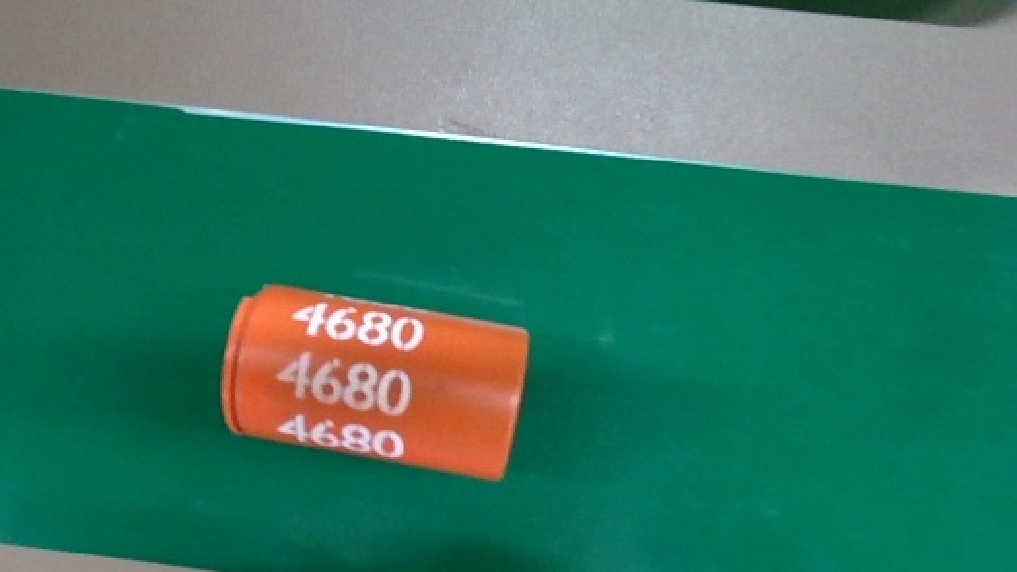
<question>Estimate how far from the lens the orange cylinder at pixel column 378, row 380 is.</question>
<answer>18.8 cm</answer>
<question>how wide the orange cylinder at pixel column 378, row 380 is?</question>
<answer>4.0 cm</answer>
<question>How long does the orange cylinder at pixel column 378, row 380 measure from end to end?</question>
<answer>7.5 cm</answer>
